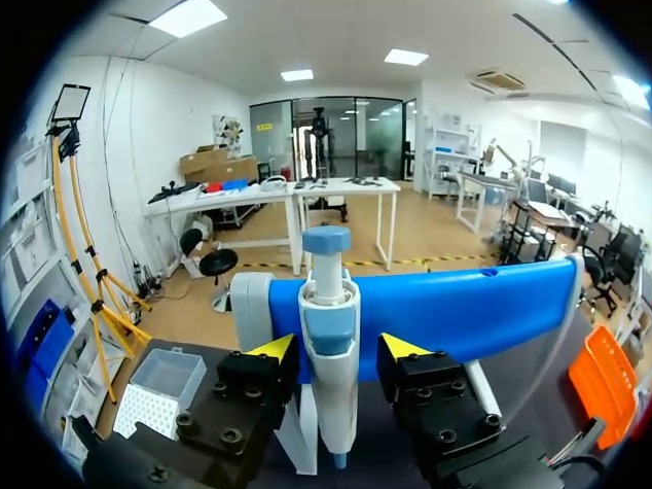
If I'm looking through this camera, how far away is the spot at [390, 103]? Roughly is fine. 459 cm.
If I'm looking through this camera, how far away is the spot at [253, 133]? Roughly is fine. 503 cm.
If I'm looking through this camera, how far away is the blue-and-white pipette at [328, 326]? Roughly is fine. 7 cm.
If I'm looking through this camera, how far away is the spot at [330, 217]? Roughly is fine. 313 cm.
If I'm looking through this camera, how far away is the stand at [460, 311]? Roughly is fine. 11 cm.
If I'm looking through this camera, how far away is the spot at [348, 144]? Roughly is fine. 515 cm.
